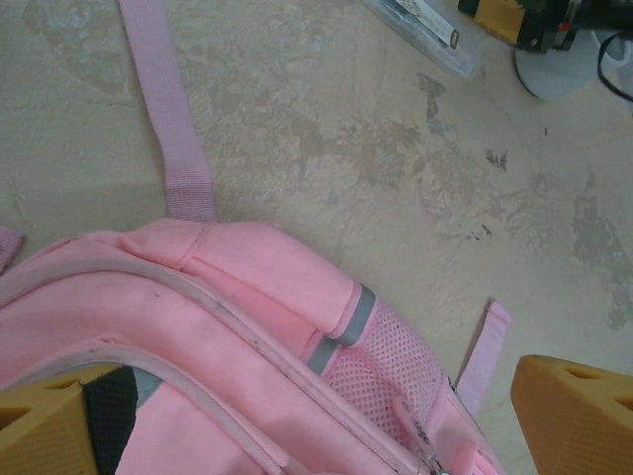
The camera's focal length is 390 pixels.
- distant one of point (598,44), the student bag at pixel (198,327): point (598,44)
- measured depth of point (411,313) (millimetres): 279
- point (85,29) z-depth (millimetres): 209
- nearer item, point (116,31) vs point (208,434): point (208,434)
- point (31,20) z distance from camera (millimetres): 198
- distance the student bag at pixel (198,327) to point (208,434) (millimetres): 38
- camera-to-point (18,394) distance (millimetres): 76
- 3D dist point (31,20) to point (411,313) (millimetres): 286
